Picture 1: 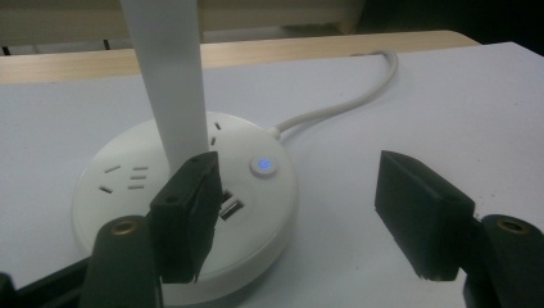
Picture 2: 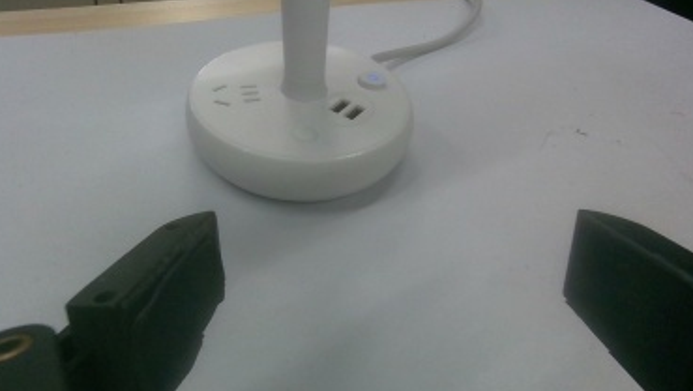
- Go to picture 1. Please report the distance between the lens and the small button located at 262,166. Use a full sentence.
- Judging by eye, the small button located at 262,166 is 16 centimetres from the camera.
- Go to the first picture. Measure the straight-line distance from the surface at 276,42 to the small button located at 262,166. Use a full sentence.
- The distance of the surface at 276,42 from the small button located at 262,166 is about 27 centimetres.
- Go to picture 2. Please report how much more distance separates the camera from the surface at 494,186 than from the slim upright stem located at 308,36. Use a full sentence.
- The front-to-back separation from the slim upright stem located at 308,36 back to the surface at 494,186 is 4 centimetres.
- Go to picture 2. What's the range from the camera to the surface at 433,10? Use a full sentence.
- From where the picture was taken, the surface at 433,10 is about 39 centimetres away.
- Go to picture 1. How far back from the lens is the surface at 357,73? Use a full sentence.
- The range from the camera to the surface at 357,73 is 30 centimetres.
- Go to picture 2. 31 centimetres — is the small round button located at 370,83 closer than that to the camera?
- Yes.
